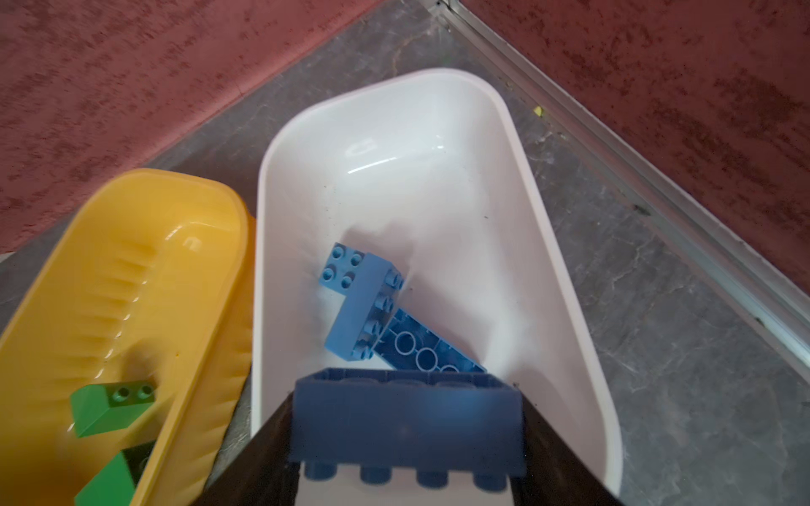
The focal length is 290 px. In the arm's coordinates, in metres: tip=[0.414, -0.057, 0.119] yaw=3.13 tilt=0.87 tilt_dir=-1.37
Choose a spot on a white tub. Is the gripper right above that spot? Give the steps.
White tub: at (438, 131)
Where the gripper would land: (396, 408)
Gap right in the picture ≈ 0.015 m
Gap up in the picture ≈ 0.174 m
Picture right, in the arm's axes = (cos(yaw), sin(yaw)) = (cos(3.13), sin(3.13)) = (-1.000, 0.012)
Picture up, in the arm's axes = (-sin(yaw), cos(yaw)) = (-0.012, -1.000)
Move = gap right · picture right + gap up · picture up = 0.015 · (-1.000, 0.012) + 0.174 · (-0.012, -1.000) = (-0.017, -0.174) m
Target = tip + move = (0.414, -0.057) + (-0.017, -0.174) = (0.397, -0.231) m
Distance to move = √((-0.017)² + (-0.174)²) = 0.175 m
Lined up (within 0.02 m)? 0.175 ≥ 0.02, so no
